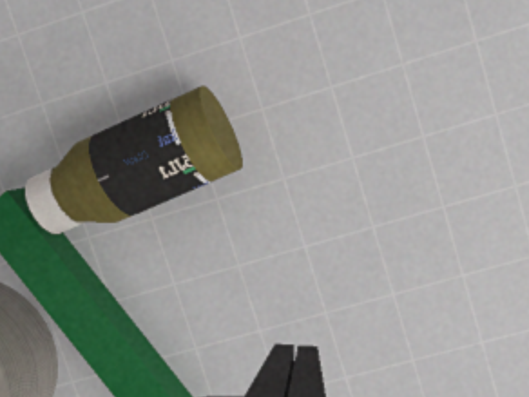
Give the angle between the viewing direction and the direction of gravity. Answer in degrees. ~12°
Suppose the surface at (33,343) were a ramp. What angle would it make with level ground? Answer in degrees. ~90°
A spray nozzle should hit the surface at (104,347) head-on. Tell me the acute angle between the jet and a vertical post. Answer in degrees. ~0°
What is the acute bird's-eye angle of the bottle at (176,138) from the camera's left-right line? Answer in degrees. ~24°
